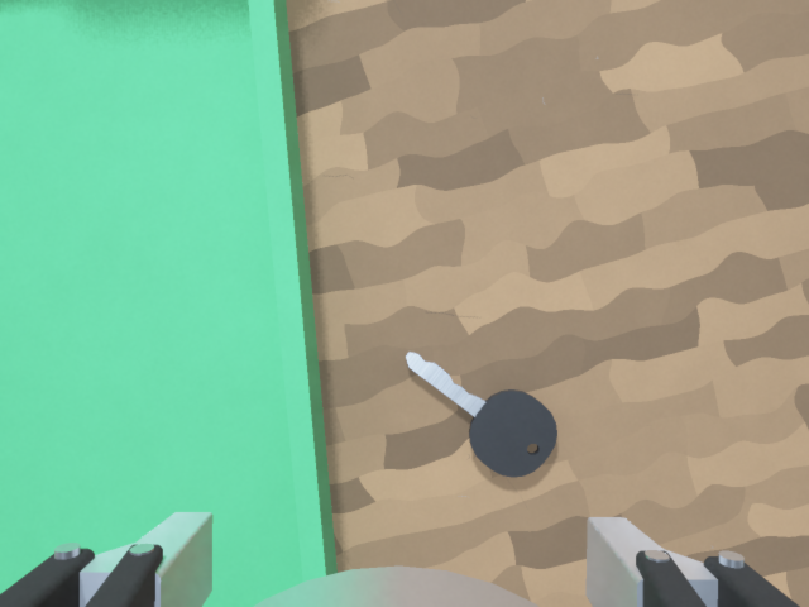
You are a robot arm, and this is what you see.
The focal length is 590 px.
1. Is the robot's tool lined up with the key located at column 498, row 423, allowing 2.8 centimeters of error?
no
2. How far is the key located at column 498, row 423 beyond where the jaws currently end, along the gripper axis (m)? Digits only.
0.047
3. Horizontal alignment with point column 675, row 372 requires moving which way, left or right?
right
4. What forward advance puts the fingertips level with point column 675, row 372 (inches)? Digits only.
1.9
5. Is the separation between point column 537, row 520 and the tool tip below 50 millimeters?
no
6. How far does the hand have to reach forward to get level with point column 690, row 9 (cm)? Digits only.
4.3
